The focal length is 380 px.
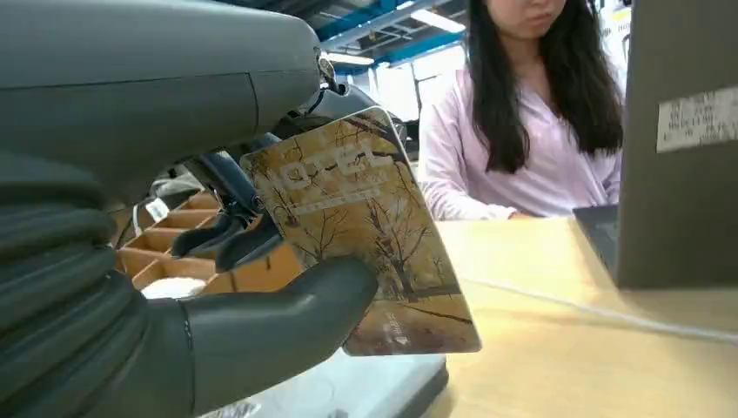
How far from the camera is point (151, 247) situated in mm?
318
